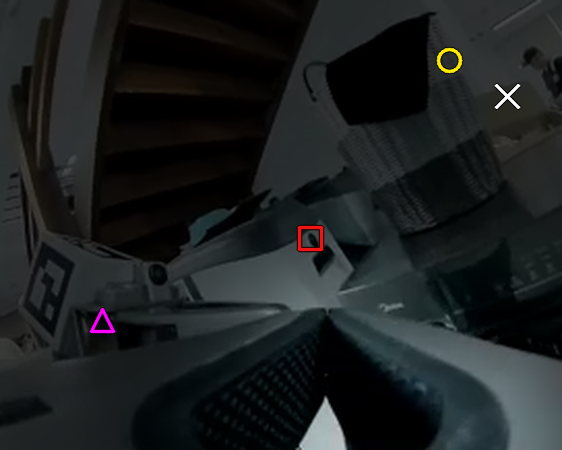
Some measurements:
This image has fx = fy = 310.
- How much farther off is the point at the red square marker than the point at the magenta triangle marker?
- Depth difference is 81.4 cm.
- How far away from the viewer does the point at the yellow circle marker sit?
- Estimated at 52.2 cm.
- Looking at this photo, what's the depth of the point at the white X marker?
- Looks like 129.2 cm.
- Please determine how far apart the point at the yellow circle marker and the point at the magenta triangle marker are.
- My estimate is 68.9 cm.
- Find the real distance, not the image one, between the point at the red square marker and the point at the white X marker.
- The distance is about 134.2 cm.
